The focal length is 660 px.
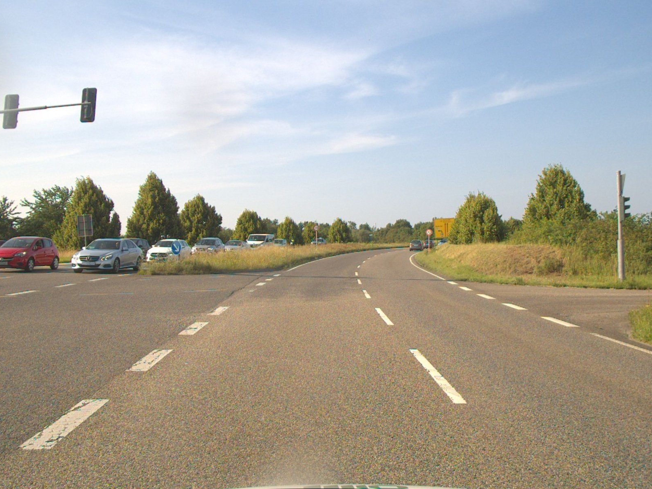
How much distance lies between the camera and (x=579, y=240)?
3100 centimetres

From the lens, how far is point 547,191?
45490mm

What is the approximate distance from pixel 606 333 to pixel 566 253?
19.8 meters

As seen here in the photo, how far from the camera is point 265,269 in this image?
31606 mm

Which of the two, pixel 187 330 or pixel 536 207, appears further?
pixel 536 207

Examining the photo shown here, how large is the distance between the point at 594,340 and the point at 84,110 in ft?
76.5

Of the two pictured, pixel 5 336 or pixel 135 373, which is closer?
pixel 135 373

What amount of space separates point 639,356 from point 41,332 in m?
9.13

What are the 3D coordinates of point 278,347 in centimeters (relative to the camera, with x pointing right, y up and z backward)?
(-67, -140, -937)

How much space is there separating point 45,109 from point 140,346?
2163 cm

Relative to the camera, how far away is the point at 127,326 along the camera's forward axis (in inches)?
454

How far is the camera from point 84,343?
9.62 metres

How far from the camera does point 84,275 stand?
26.5m

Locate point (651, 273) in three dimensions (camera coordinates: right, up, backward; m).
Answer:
(13.54, -1.16, -27.50)

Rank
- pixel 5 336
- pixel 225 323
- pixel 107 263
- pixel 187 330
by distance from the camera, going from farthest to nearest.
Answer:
pixel 107 263, pixel 225 323, pixel 187 330, pixel 5 336

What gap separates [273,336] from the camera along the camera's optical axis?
34.5 feet

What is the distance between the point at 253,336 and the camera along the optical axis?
10.4 meters

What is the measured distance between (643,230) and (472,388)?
27099mm

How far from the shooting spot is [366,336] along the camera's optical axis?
35.2 feet

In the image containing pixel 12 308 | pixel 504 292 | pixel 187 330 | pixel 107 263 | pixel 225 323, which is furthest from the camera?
pixel 107 263

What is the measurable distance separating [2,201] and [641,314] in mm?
77260

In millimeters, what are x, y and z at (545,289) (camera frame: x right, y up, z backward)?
(7476, -1447, -22473)

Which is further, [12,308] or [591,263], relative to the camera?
[591,263]
